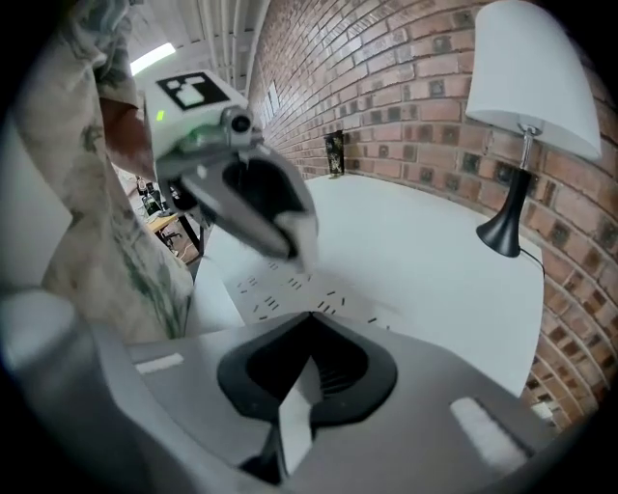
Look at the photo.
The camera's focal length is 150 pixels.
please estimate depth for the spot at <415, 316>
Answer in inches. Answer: Close to 4.2 in.
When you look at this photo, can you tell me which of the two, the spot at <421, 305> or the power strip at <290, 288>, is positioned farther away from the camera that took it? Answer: Looks like the power strip at <290, 288>.
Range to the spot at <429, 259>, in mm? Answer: Somewhere near 153 mm.
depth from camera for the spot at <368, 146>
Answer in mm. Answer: Close to 505 mm.
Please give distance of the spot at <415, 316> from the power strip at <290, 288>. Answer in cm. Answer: Roughly 13.4 cm.
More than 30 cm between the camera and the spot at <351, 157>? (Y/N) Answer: Y
